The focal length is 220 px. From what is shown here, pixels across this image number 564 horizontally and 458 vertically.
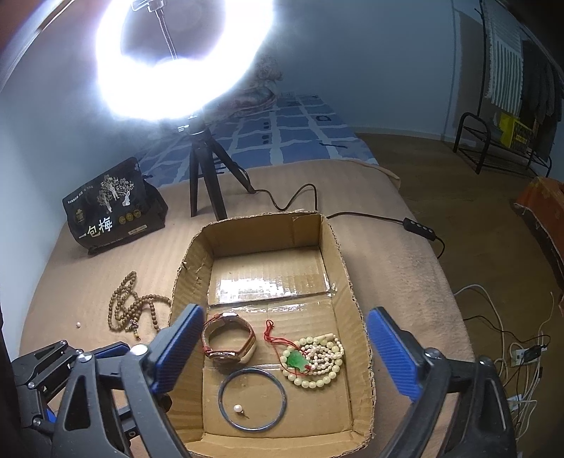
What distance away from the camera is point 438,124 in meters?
1.279

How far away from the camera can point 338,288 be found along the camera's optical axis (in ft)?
0.734

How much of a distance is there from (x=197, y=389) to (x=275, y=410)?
85 millimetres

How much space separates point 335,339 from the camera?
0.213 meters

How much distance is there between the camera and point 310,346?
0.686 feet

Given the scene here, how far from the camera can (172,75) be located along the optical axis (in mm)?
187

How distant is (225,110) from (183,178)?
0.564m

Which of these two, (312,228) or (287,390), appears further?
(312,228)

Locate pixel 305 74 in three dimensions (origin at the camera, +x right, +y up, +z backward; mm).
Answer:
(144, 1150, -1129)

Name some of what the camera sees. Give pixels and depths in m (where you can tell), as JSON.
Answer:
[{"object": "blue bangle", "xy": [252, 398]}, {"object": "green pendant", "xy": [296, 360], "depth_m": 0.198}, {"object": "black snack bag", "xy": [112, 208], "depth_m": 0.326}, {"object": "leather-strap watch", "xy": [229, 340], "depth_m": 0.226}, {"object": "pearl earring", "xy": [238, 409], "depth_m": 0.167}, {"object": "loose pearl", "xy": [78, 324]}]

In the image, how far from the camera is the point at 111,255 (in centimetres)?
35.2

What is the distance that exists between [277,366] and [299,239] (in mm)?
167

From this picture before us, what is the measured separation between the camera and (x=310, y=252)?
29.6 centimetres

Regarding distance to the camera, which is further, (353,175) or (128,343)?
(353,175)

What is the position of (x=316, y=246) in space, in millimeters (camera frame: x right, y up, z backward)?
(45, -3, -301)

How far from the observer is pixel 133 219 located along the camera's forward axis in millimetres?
343

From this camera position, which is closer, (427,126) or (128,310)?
(128,310)

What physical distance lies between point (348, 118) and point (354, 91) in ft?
0.740
